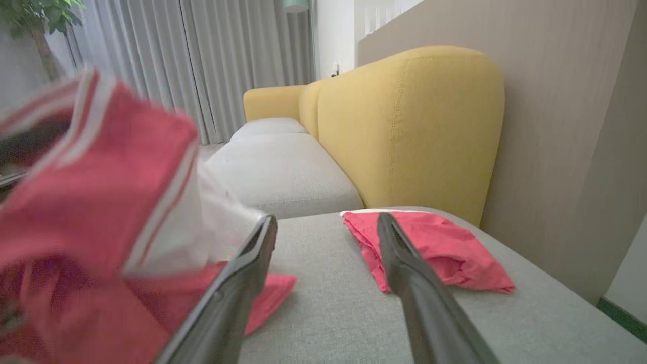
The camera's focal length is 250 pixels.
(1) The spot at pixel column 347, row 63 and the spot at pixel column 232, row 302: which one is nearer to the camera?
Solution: The spot at pixel column 232, row 302 is the nearer one.
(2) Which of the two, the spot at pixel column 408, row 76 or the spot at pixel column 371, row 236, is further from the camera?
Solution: The spot at pixel column 408, row 76 is further.
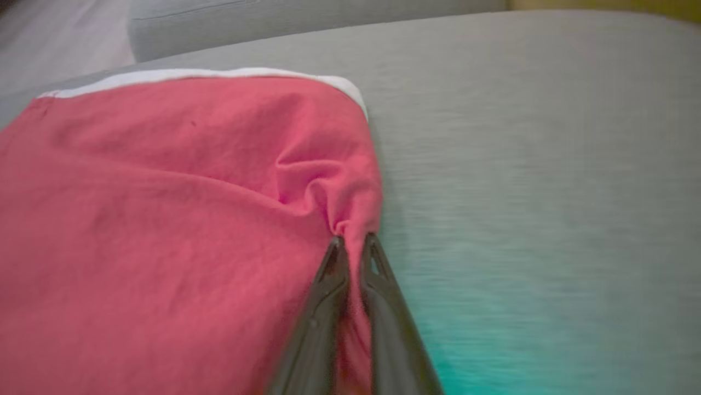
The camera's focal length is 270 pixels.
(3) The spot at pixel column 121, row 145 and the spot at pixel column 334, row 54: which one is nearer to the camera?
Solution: The spot at pixel column 121, row 145 is the nearer one.
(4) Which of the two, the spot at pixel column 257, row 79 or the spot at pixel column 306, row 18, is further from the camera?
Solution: The spot at pixel column 306, row 18 is further.
